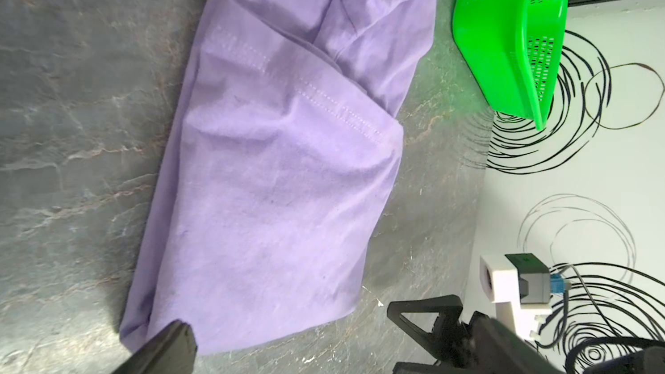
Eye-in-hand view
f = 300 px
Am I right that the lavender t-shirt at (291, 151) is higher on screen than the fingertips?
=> yes
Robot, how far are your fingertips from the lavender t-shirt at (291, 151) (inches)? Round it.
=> 4
